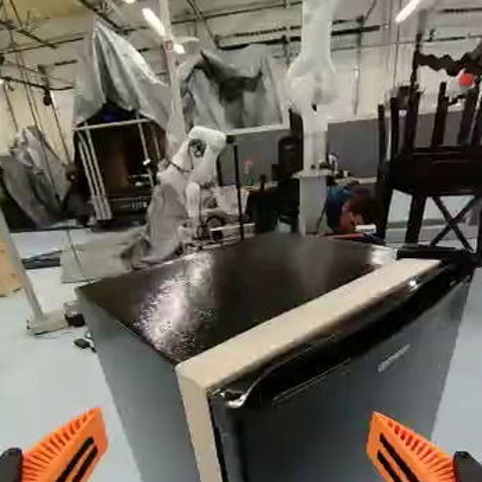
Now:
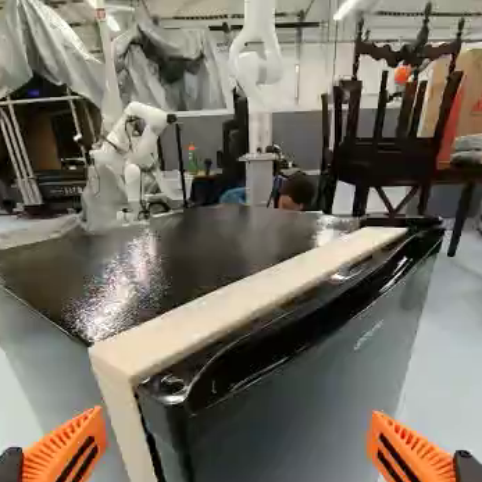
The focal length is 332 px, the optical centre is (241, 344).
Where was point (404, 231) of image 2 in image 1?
[437, 263]
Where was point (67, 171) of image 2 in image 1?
[134, 187]
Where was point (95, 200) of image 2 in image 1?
[158, 215]
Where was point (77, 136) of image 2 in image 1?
[145, 160]
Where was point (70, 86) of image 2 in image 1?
[138, 110]
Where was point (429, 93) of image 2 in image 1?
out of view
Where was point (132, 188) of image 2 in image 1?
[192, 204]
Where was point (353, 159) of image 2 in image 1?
[409, 170]
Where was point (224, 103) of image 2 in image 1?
[280, 118]
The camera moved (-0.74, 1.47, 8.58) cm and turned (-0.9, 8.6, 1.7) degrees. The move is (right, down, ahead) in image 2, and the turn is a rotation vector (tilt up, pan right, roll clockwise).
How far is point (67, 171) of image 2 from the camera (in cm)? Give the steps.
Same point in image 1: (134, 187)
Lens distortion: small
With the camera's turn undone = (134, 187) rotated by (0.9, -8.6, -1.7) degrees = (69, 174)
Parallax in y = 174 - 171 = 3 px, too small to triangulate
Depth by eye ≈ 478.2 cm
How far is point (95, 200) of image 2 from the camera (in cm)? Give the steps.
Same point in image 1: (158, 215)
Lens distortion: small
With the camera's turn undone = (158, 215) rotated by (0.9, -8.6, -1.7) degrees = (98, 205)
Parallax in y = 205 - 200 = 5 px, too small to triangulate
Depth by eye ≈ 305.3 cm
